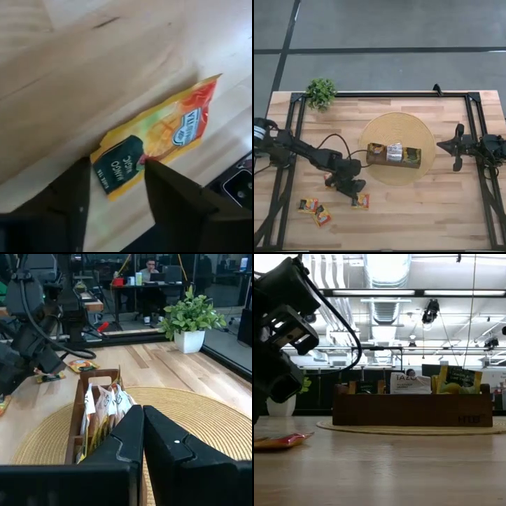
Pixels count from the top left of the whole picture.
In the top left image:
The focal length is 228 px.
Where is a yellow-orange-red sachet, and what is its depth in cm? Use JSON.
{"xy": [159, 134], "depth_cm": 11.6}
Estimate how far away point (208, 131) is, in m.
0.175
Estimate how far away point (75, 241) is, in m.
0.071
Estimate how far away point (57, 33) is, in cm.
6.4
